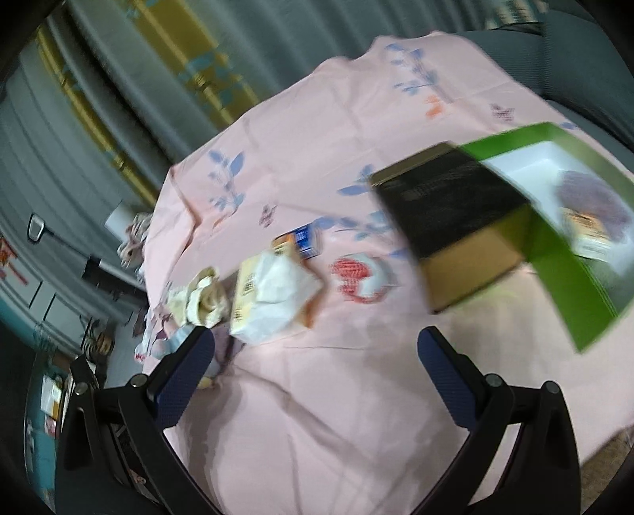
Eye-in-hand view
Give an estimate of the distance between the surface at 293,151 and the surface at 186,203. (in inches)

around 14.1 inches

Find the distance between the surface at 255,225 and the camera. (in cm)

around 51.4 centimetres

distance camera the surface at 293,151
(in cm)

around 55.7 centimetres

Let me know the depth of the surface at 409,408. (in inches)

around 7.0 inches

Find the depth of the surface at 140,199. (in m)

around 1.041 metres

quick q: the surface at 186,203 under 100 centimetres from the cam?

yes

